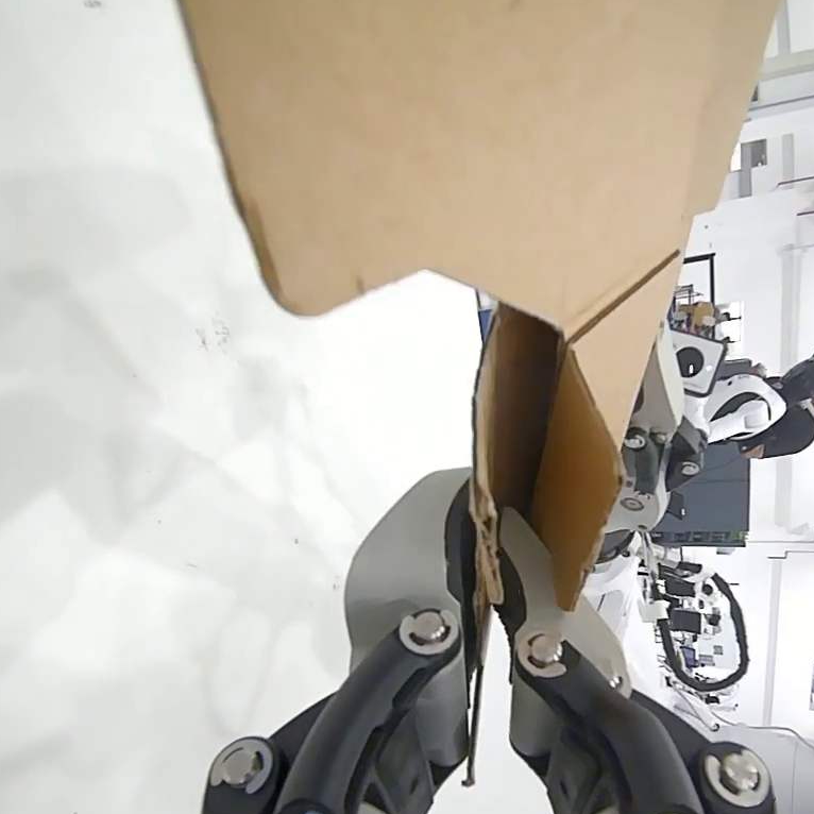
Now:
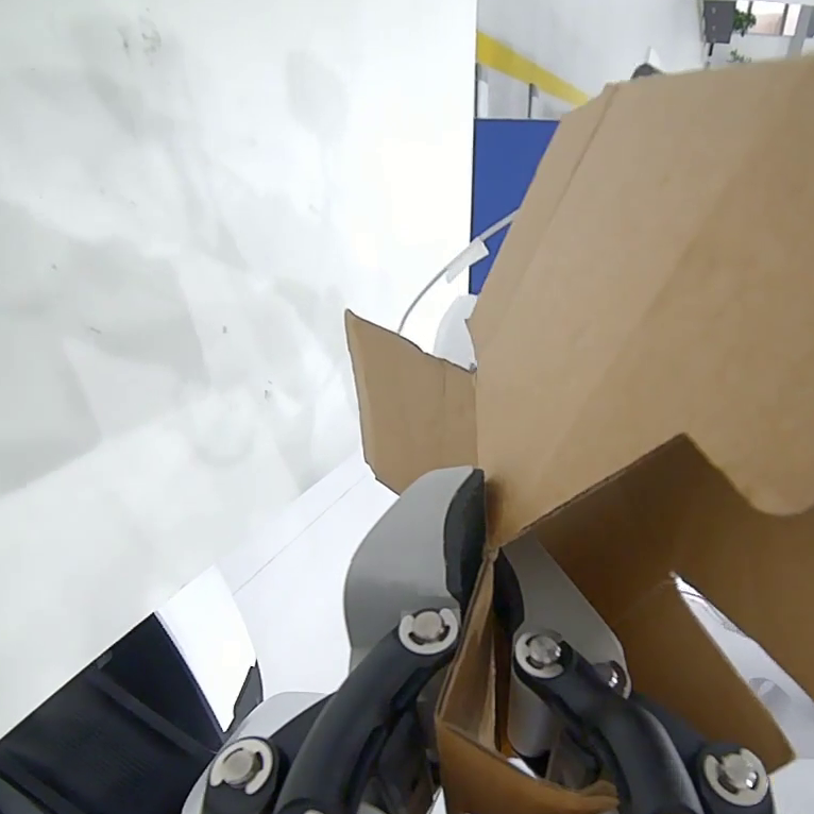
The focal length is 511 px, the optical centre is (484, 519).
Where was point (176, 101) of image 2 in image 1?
[244, 374]
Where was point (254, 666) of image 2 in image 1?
out of view
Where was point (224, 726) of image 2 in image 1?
out of view
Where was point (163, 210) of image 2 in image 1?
[240, 459]
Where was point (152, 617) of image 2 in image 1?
out of view
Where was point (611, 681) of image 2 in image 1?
on the gripper
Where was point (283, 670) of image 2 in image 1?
out of view
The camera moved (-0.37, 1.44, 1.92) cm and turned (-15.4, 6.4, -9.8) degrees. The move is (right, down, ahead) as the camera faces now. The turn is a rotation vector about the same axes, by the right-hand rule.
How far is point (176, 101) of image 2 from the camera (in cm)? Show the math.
Match in image 1: (244, 374)
Lens distortion: too large to triangulate
Estimated depth ≈ 24.1 cm
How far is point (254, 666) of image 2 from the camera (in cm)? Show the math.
Match in image 1: out of view, so can't triangulate
Estimated depth ≈ 94.2 cm
